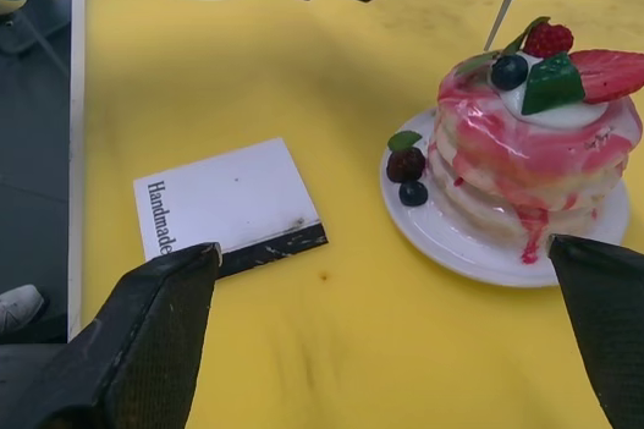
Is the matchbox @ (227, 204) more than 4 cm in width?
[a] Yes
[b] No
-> [a] Yes
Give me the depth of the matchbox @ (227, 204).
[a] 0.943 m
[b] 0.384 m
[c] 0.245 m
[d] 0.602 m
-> [c] 0.245 m
